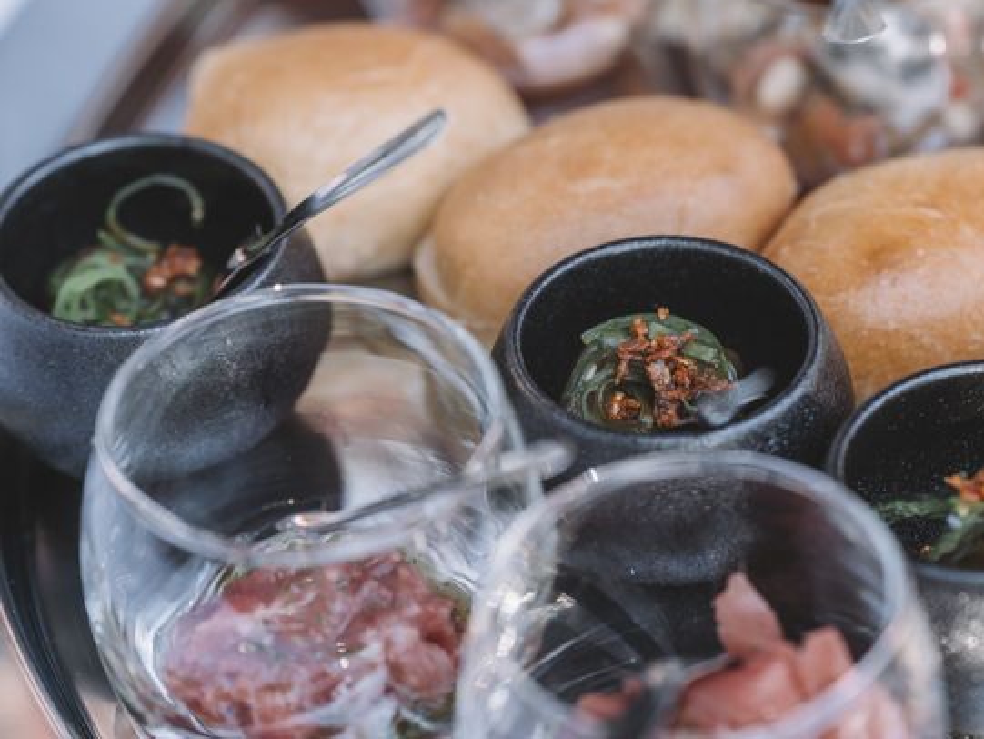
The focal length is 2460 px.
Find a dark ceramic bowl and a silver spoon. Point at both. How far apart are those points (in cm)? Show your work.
Dark ceramic bowl: at (701, 299), depth ≈ 49.2 cm
Silver spoon: at (441, 490), depth ≈ 42.6 cm
Difference across the image ≈ 5.8 cm
Depth difference = 49.2 - 42.6 = 6.6 cm
Distance = √(difference across the image² + depth difference²) = √(5.8² + 6.6²) = 8.8 cm
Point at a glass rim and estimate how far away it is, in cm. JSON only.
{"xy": [242, 306], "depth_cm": 47.4}
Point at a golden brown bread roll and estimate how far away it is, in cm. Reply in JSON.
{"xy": [599, 199], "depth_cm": 53.4}
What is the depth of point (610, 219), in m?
0.532
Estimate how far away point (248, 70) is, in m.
0.584
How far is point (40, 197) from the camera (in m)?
0.530
